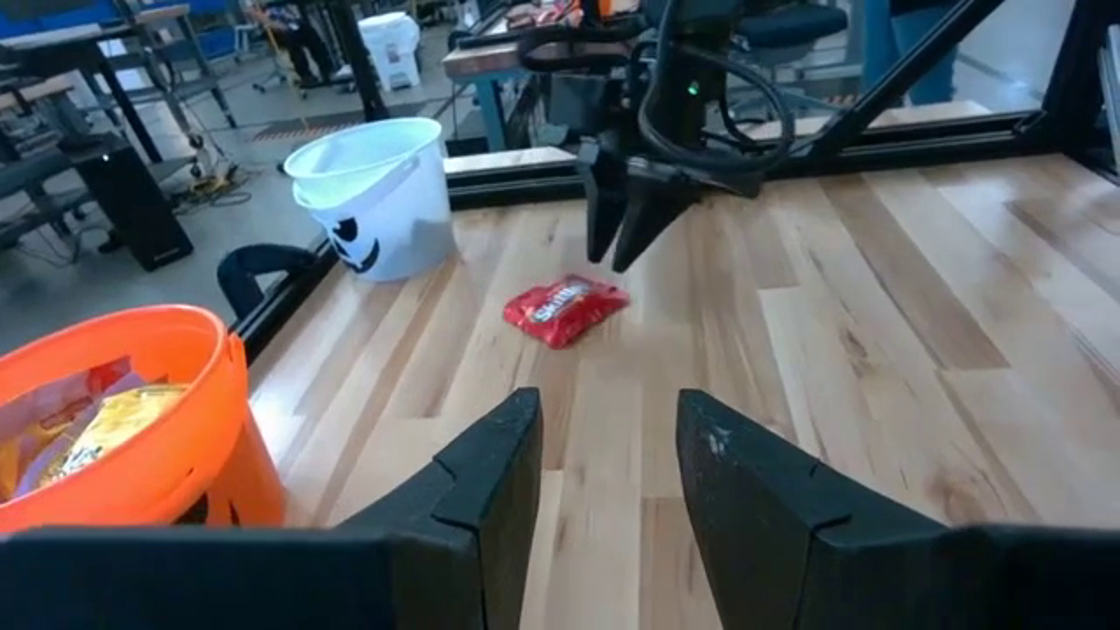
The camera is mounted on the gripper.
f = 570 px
Tell me if the white bucket seen at (x=368, y=172) would slide into a 0.067 m opening without touching the sides. Yes or no?
No.
Q: distance between the red candy packet seen at (x=553, y=312) and the white bucket seen at (x=368, y=172) in m?
0.197 m.
